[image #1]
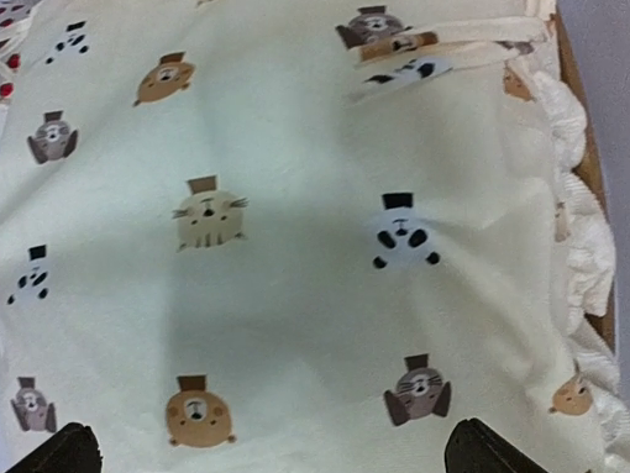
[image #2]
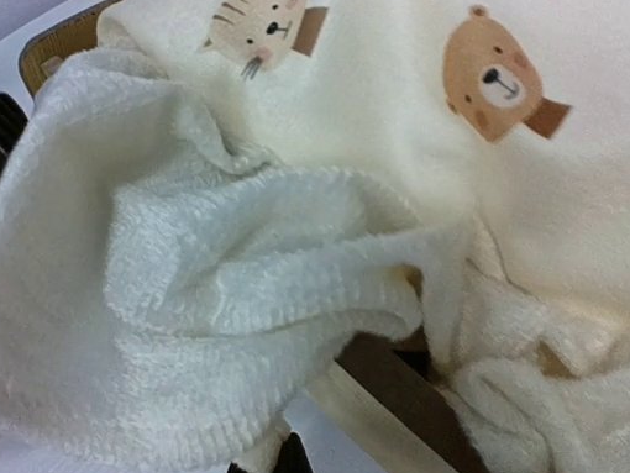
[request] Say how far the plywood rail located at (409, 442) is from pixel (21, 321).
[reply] 7.4cm
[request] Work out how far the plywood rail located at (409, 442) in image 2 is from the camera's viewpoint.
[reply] 7.4cm
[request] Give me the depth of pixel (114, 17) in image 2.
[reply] 10.5cm
